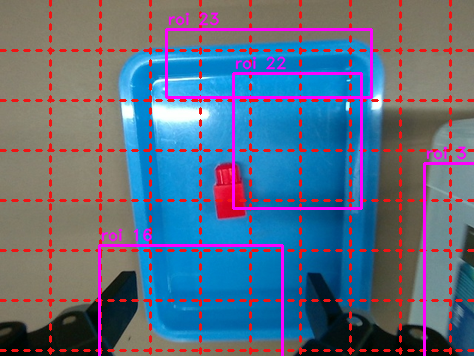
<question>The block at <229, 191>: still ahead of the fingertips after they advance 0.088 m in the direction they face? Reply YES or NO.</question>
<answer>YES</answer>
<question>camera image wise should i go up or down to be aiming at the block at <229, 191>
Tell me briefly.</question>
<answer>Looks like up.</answer>
